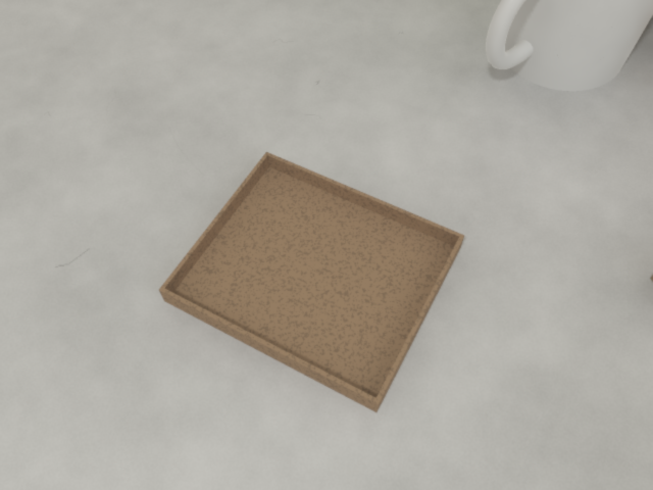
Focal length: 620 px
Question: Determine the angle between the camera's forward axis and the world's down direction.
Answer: 32°

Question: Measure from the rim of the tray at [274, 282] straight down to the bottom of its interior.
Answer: 1.0 cm

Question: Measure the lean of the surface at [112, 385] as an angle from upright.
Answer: 90°

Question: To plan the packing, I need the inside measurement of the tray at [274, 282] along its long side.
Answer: 10.8 cm

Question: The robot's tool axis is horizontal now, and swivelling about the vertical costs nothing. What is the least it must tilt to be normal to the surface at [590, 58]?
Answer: 3°

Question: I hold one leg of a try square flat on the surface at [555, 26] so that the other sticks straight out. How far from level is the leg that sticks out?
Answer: 3°

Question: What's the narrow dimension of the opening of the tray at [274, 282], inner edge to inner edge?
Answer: 9.0 cm

